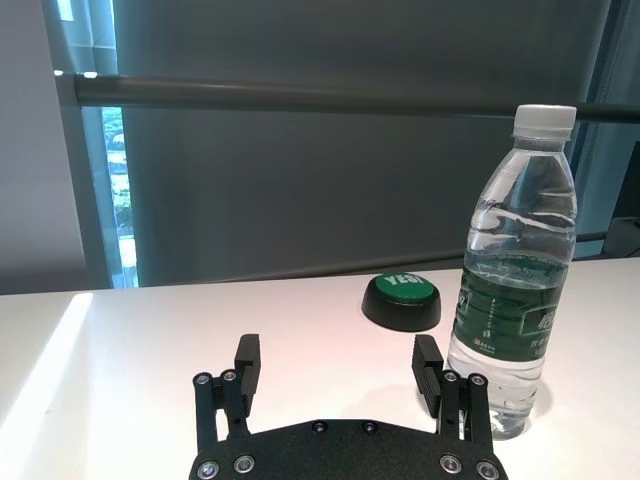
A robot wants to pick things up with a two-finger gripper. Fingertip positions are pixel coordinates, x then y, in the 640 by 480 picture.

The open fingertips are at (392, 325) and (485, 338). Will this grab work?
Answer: No

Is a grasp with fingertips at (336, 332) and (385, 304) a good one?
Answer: No

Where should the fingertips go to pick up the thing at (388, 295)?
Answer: [[360, 301], [443, 314]]

